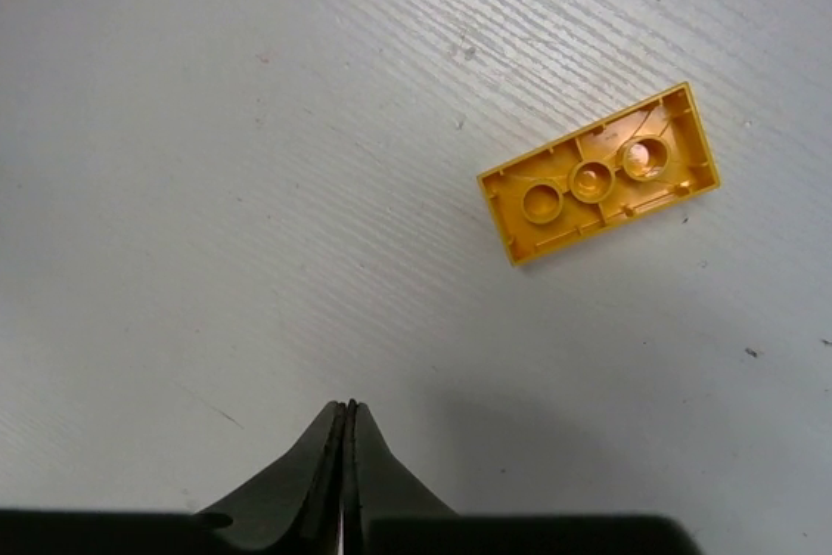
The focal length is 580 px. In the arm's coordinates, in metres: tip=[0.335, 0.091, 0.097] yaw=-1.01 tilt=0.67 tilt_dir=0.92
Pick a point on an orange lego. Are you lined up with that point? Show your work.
Orange lego: at (638, 161)
Going straight down, the gripper lands at: (412, 338)
Gap right in the picture: about 0.072 m
Gap up in the picture: about 0.066 m
Picture right, in the arm's axes = (cos(yaw), sin(yaw)) = (cos(-1.01), sin(-1.01)) = (0.532, -0.847)
Picture up, in the arm's axes = (-sin(yaw), cos(yaw)) = (0.847, 0.532)
Move = gap right * picture right + gap up * picture up = 0.072 * (0.532, -0.847) + 0.066 * (0.847, 0.532) = (0.094, -0.026) m
Goal = tip + move = (0.335, 0.091) + (0.094, -0.026) = (0.429, 0.065) m
Length of the move = sqrt(0.094^2 + (-0.026)^2) = 0.098 m
Lined up (within 0.02 m)? 0.098 >= 0.02, so no
